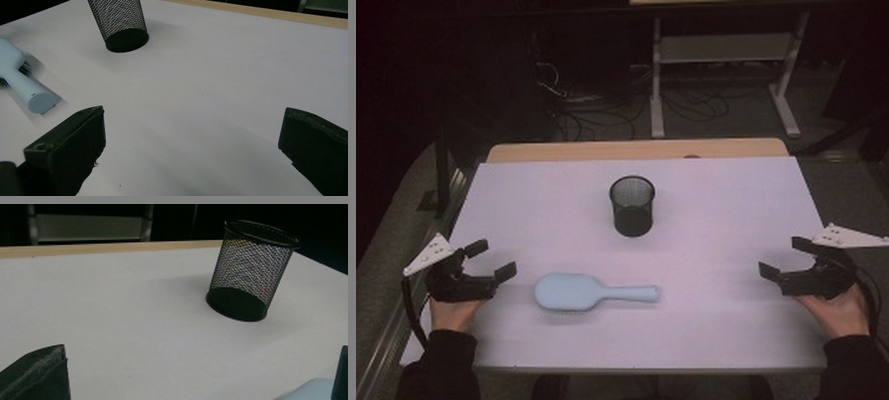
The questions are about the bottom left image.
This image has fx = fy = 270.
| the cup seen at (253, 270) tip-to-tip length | 12.4 centimetres |
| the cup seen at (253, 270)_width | 7.7 centimetres |
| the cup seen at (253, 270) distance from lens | 29.7 centimetres |
